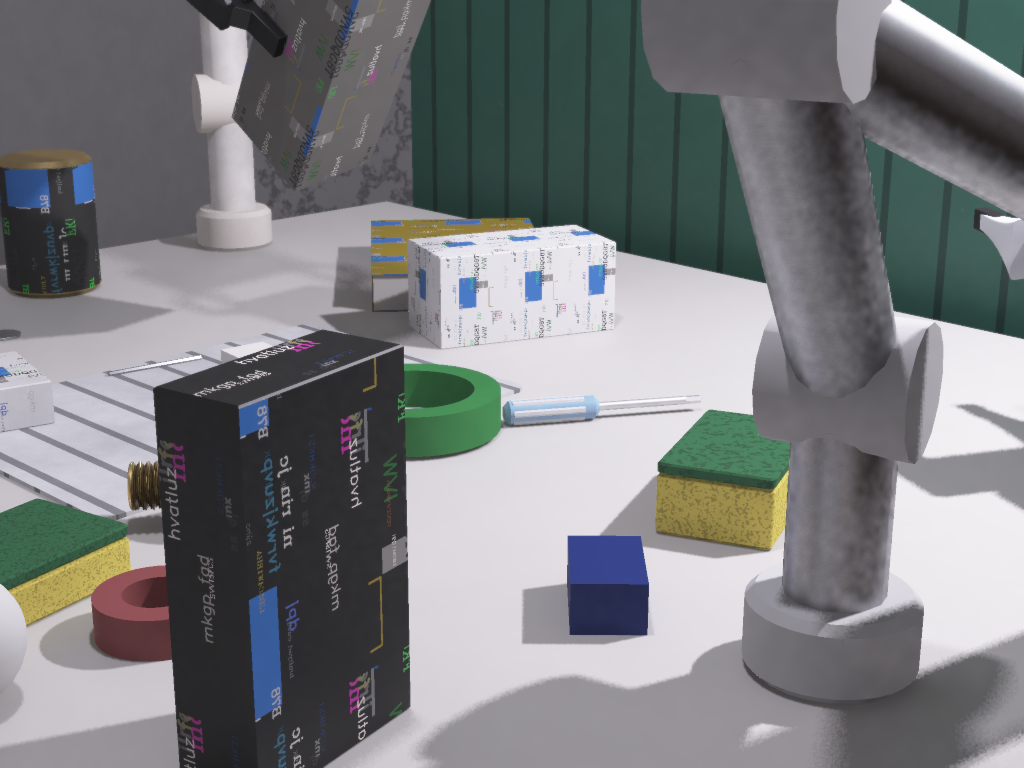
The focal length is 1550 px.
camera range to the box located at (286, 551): 0.54 m.
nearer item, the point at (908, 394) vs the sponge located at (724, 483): The point at (908, 394).
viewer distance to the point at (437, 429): 0.89 m.
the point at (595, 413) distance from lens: 0.96 m.
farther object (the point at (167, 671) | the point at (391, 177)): The point at (391, 177).
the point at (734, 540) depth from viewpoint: 0.78 m.
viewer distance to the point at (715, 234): 1.39 m.
